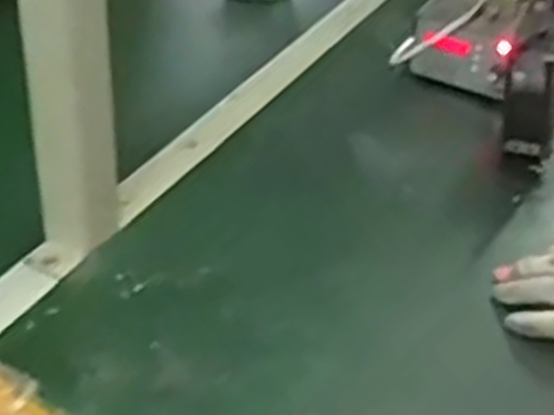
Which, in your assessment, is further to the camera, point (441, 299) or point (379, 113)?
point (379, 113)

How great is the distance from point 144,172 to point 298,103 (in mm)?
164

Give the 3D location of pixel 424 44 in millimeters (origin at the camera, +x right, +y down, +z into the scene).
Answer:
(144, -159, 961)

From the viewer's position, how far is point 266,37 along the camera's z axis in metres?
1.167

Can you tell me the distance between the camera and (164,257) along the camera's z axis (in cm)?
75.6

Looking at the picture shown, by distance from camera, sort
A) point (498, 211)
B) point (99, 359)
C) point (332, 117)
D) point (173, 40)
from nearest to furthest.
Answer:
point (99, 359) < point (498, 211) < point (332, 117) < point (173, 40)

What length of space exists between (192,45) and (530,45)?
0.491 metres

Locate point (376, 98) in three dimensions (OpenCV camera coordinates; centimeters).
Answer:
(9.7, -10.6, 96.4)

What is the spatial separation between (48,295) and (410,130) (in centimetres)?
37.6

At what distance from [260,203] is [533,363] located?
24.9cm

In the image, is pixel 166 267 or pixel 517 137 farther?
pixel 517 137

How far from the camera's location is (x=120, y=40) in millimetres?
1263

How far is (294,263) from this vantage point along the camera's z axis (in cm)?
75.7

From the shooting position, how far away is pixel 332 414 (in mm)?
651

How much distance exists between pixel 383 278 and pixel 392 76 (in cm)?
31.5

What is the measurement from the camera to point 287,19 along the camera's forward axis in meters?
1.152

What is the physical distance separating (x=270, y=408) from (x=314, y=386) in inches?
1.27

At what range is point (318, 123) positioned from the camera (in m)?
0.914

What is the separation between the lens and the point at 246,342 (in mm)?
697

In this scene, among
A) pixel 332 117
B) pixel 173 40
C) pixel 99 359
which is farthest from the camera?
pixel 173 40

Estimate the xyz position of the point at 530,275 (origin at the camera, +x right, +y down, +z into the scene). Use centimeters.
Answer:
(18.6, 5.0, 73.0)

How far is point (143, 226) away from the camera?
0.780 meters

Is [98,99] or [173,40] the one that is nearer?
[98,99]
